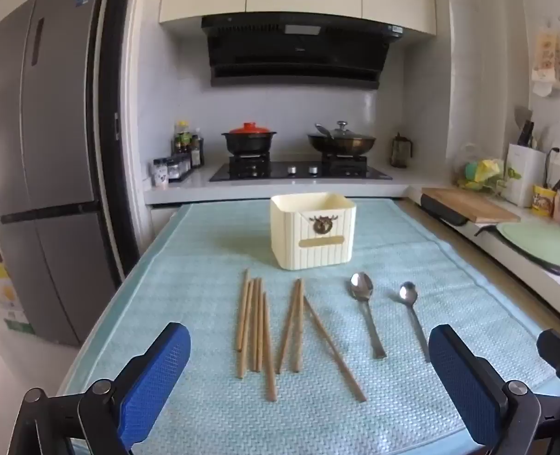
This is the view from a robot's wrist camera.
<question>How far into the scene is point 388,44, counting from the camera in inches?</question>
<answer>45.6 inches</answer>
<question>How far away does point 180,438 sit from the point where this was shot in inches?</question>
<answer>9.3 inches</answer>
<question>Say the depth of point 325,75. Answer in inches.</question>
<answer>52.5 inches</answer>
